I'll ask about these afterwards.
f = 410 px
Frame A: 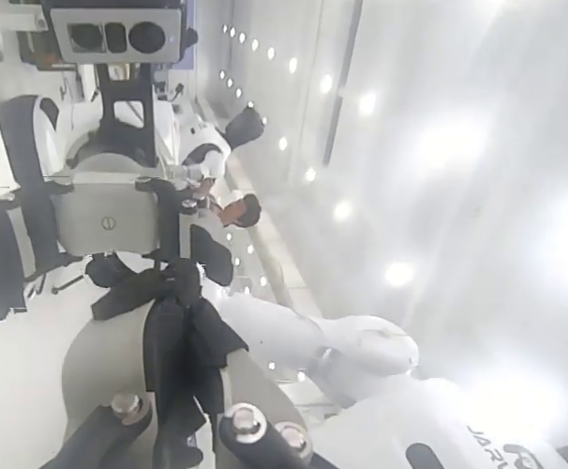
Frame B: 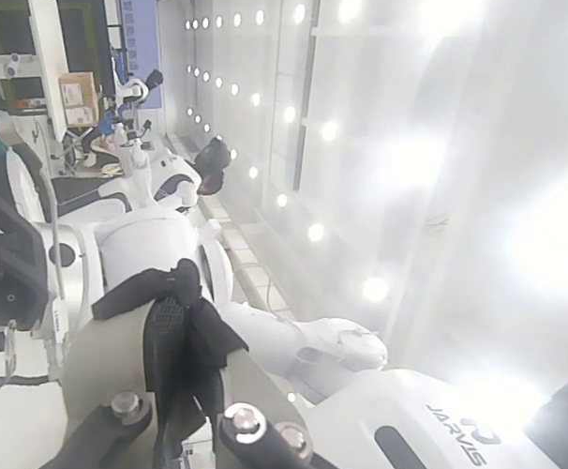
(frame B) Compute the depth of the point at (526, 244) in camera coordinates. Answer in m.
3.95 meters.
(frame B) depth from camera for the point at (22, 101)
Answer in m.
2.93 meters.
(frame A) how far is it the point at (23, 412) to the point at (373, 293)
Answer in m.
4.51 meters.
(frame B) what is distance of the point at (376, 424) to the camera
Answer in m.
0.43 meters.
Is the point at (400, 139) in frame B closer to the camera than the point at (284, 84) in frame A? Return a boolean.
True
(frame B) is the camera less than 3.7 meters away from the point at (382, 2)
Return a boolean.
False
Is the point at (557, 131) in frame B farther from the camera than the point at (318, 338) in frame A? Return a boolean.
True
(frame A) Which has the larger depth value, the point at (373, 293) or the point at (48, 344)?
The point at (373, 293).
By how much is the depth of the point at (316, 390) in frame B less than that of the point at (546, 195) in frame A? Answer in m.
3.36 meters.
